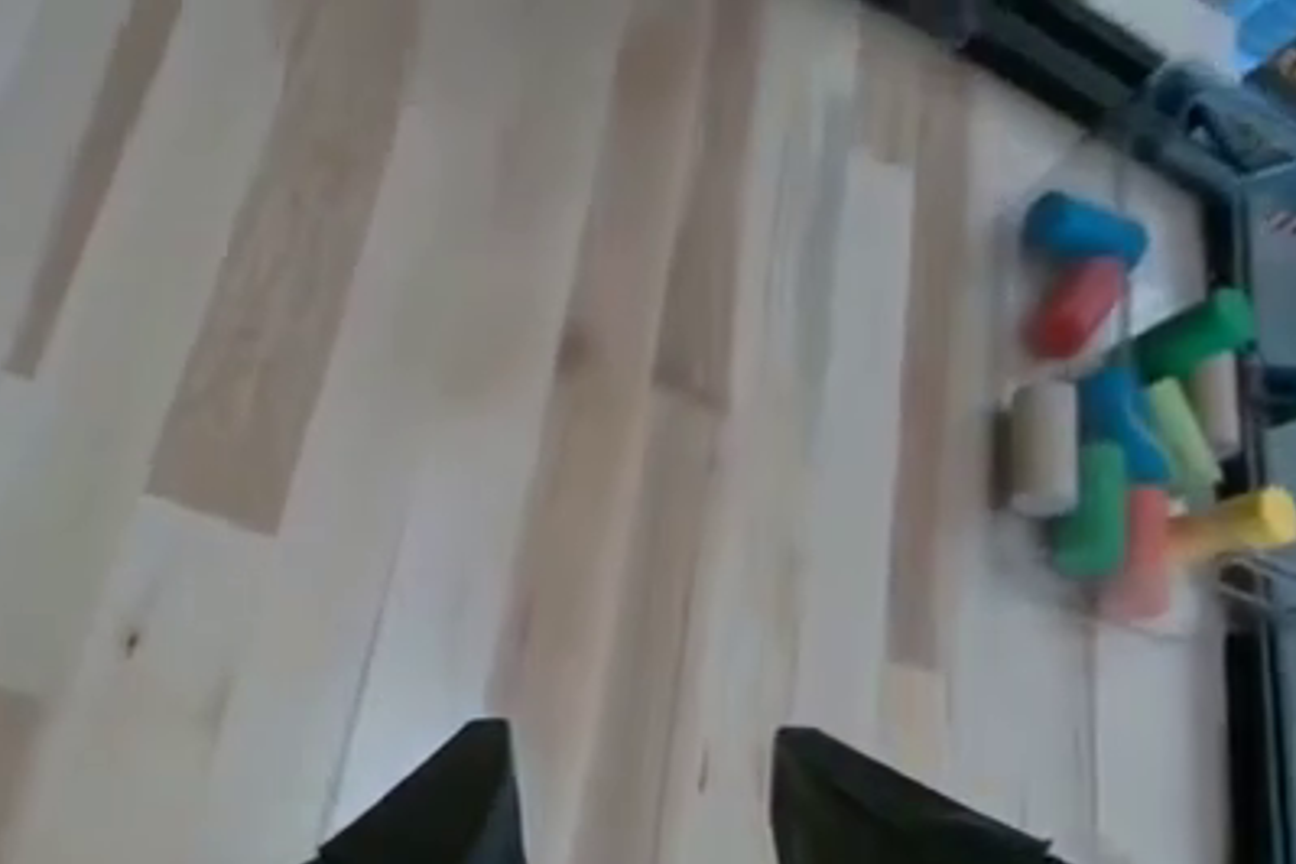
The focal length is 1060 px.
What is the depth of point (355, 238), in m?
0.41
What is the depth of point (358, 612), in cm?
37.2
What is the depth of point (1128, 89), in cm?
63.7
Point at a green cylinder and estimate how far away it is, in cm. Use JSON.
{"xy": [1092, 527], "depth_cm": 50.9}
